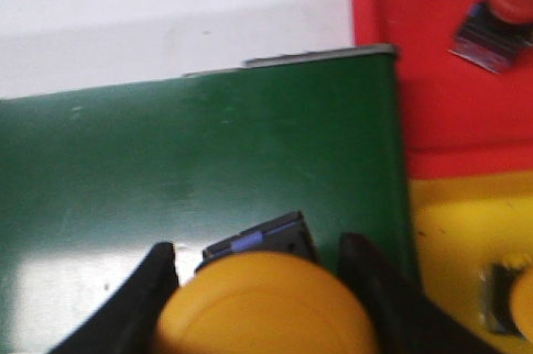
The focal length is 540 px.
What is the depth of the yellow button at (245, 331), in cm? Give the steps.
Physical span ≈ 3.3 cm
Opposite edges: (156, 331), (374, 331)
Apparent span = 374 − 156 = 218 px
Distance = focal length × physical span / apparent span = 540 × 3.3 / 218 = 8.2 cm
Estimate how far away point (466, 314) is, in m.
0.30
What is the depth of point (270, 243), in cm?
10.6
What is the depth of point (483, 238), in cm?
30.9
